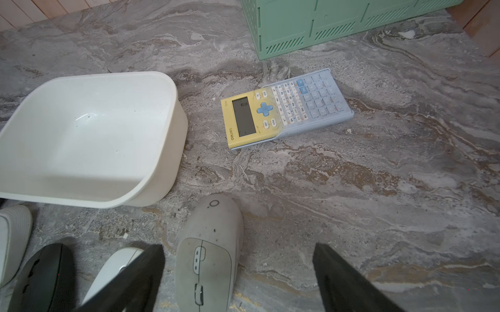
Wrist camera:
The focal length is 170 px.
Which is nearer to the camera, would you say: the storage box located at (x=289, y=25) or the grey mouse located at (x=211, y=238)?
the grey mouse
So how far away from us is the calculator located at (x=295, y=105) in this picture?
23.8 cm
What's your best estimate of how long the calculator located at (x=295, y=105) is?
16.2 cm
